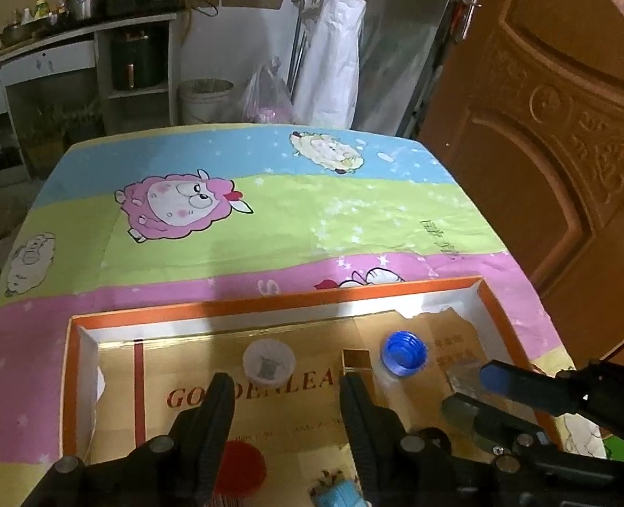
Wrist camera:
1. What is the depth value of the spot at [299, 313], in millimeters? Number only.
209
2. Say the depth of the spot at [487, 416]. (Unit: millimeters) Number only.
115
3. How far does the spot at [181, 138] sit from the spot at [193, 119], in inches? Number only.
49.1
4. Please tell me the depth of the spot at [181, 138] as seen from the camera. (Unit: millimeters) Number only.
379
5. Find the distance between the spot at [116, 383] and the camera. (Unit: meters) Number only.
0.160
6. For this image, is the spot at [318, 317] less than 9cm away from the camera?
Nope.
